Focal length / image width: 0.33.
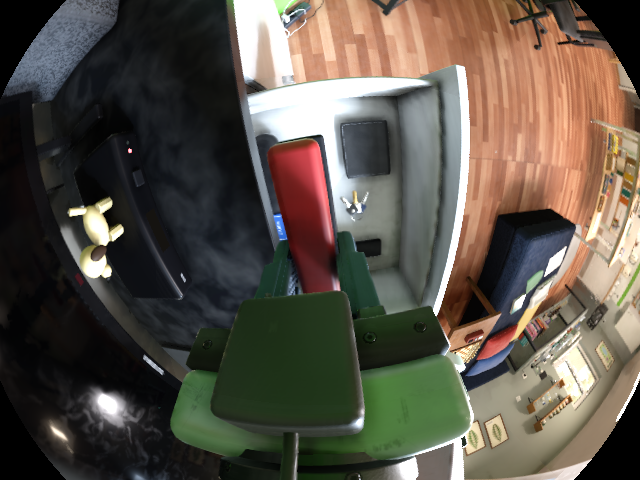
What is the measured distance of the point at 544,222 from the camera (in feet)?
3.19

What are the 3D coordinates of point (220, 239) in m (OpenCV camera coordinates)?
(-0.115, -0.001, 0.226)

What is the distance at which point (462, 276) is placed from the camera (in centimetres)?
155.0

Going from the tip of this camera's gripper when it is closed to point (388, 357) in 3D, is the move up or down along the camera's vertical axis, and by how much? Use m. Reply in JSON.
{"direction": "down", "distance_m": 0.027}

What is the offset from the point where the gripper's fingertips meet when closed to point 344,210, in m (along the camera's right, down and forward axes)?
(0.055, -0.072, 0.292)

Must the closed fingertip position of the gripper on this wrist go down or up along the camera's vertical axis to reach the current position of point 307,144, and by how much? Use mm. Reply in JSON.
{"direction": "up", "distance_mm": 55}

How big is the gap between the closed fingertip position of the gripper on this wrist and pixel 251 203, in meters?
0.09

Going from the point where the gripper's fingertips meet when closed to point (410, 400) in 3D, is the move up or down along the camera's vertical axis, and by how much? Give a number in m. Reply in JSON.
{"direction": "down", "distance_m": 0.034}

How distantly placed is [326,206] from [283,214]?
2.4cm

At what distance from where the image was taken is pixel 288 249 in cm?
14.0

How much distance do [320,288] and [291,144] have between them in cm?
9.3

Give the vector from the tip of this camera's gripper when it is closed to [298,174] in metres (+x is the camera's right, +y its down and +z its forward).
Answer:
(-0.008, -0.041, -0.056)

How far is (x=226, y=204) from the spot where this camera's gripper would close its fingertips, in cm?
11.6

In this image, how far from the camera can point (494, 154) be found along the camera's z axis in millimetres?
1015

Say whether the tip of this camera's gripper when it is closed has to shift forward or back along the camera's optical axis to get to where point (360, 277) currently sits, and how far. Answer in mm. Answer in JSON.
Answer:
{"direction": "back", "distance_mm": 55}

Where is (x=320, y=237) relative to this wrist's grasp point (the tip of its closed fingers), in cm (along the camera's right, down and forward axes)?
(0.3, -1.0, -3.8)

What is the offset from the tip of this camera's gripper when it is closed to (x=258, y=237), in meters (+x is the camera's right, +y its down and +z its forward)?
(-0.065, -0.011, 0.067)

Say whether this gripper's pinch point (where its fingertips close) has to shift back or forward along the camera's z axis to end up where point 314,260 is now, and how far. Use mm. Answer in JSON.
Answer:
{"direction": "back", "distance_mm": 30}

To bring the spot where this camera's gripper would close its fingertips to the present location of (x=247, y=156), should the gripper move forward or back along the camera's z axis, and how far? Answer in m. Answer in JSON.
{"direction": "forward", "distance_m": 0.023}
